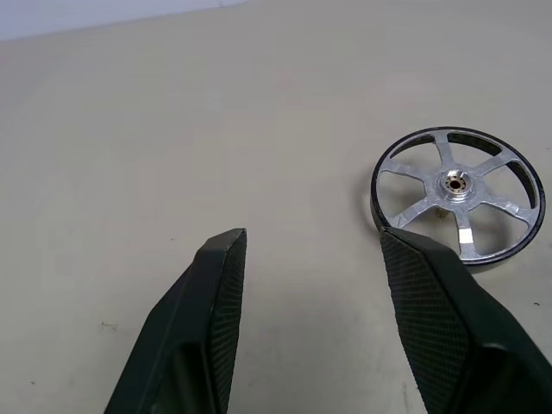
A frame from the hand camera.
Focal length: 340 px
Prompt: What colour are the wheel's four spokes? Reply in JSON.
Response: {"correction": "the wheel has six spokes, not four", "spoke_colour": "silver"}

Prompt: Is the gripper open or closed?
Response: Open, with nothing held

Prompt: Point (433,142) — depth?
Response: I'd say 19.2cm.

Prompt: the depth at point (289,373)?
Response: Approximately 12.5cm.

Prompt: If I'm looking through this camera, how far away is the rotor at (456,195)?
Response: The rotor at (456,195) sits about 16.3cm away.

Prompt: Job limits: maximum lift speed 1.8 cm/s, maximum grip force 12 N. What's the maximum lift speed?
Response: The maximum lift speed is 1.8 cm/s.

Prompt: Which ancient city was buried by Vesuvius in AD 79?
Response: Pompeii

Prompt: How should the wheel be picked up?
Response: Grip it gently by the rim

